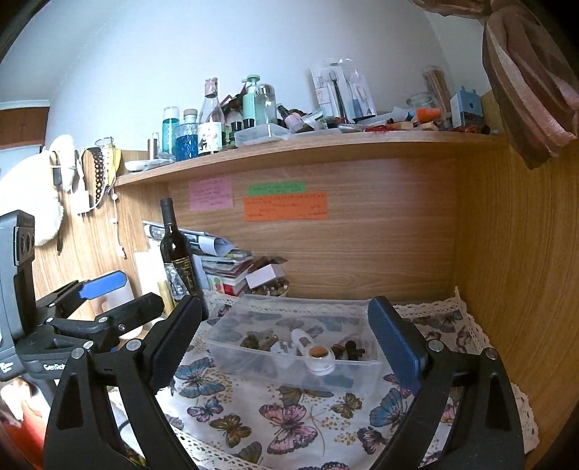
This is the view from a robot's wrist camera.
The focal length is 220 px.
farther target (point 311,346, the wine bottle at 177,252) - The wine bottle at 177,252.
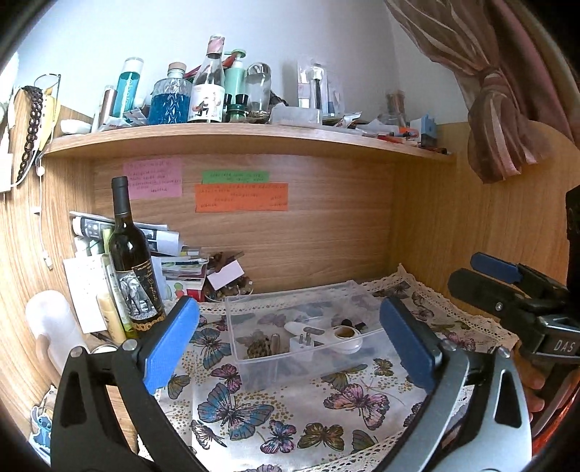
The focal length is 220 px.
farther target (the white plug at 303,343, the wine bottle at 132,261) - The white plug.
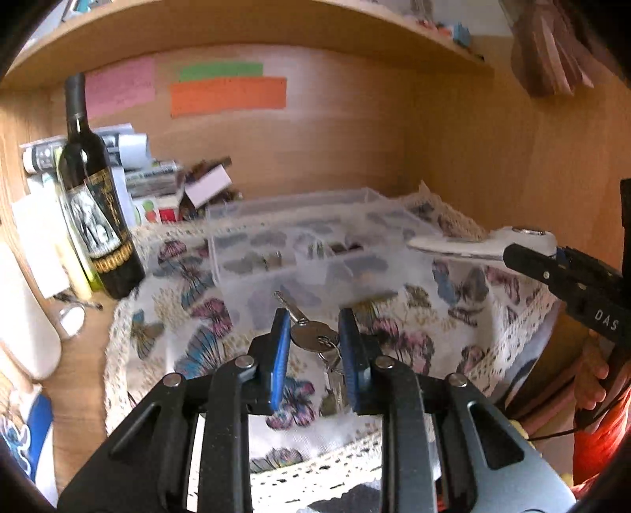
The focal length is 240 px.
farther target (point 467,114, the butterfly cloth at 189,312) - Point 467,114.
